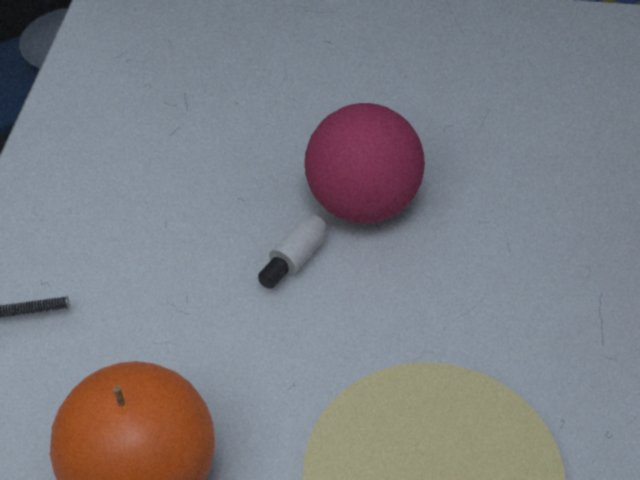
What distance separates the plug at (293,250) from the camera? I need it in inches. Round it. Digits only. 18
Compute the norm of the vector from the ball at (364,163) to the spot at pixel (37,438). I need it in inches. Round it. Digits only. 7
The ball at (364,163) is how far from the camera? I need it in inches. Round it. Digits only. 18
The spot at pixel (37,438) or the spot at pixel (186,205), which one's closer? spot at pixel (37,438)
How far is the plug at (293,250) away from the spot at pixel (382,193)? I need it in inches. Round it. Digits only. 2
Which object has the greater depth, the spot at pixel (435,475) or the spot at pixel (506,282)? spot at pixel (506,282)
